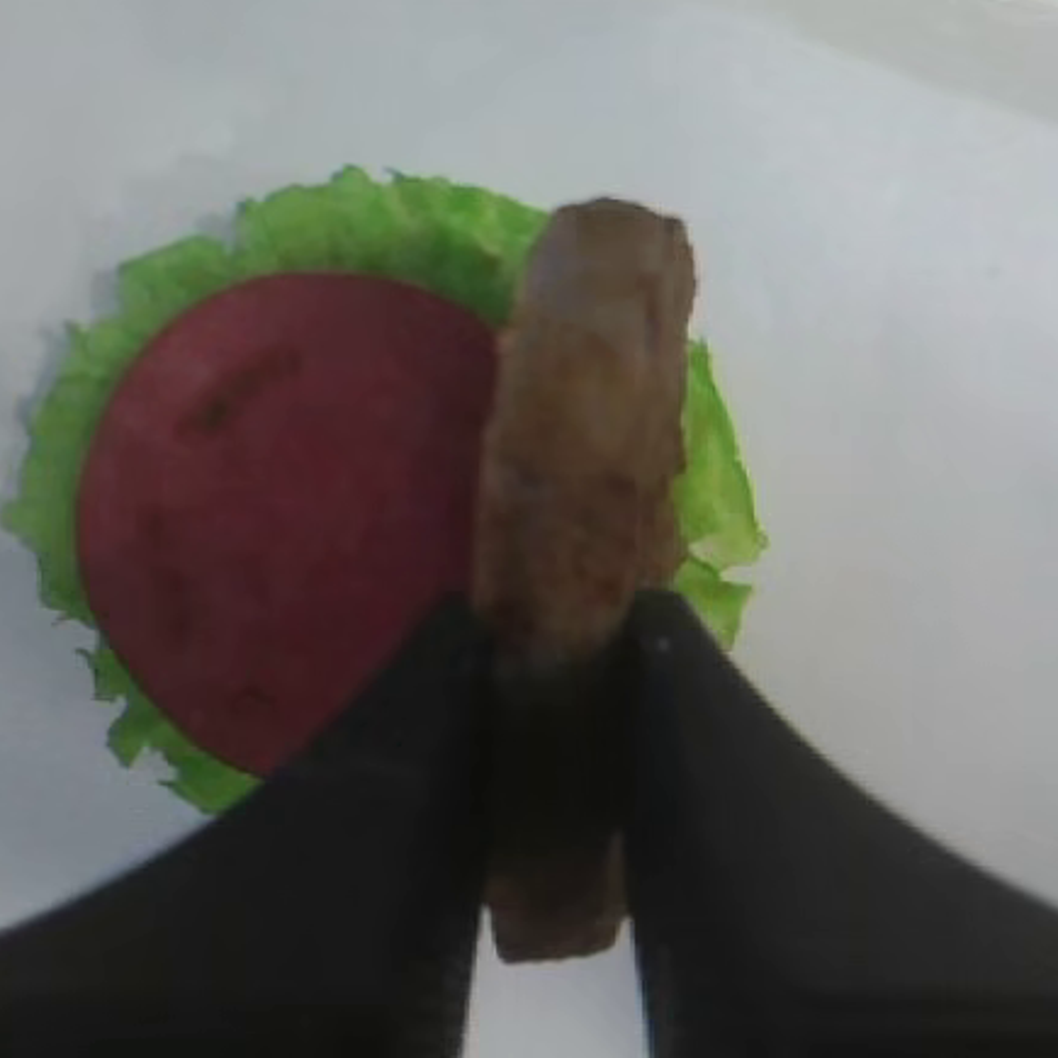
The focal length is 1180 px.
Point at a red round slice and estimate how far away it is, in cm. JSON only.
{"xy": [273, 511], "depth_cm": 18.4}
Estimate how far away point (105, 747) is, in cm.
22.1
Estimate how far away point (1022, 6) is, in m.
0.212
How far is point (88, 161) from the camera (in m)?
0.210
